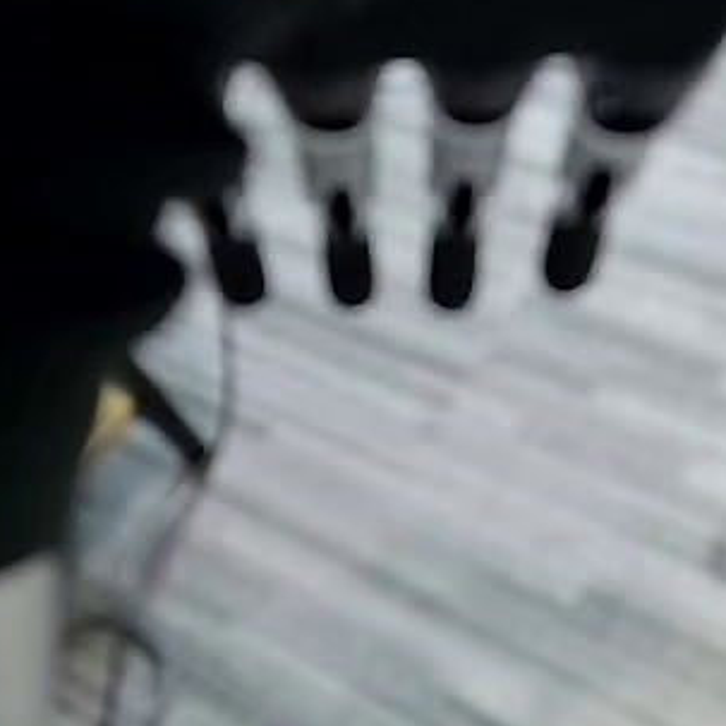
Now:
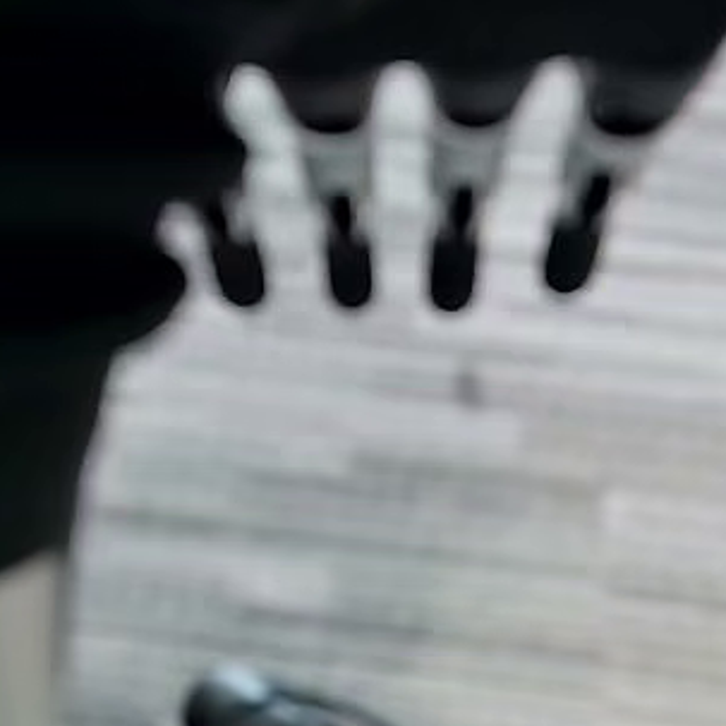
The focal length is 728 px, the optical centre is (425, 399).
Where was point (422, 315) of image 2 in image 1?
[691, 470]
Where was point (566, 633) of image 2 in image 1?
out of view
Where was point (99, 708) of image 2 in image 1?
out of view
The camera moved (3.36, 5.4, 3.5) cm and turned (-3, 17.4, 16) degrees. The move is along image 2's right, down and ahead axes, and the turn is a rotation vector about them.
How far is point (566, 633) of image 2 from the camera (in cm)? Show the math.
Match in image 1: out of view, so can't triangulate
Estimated depth ≈ 46.9 cm
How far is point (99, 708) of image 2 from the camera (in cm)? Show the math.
Match in image 1: out of view, so can't triangulate
Estimated depth ≈ 45.0 cm
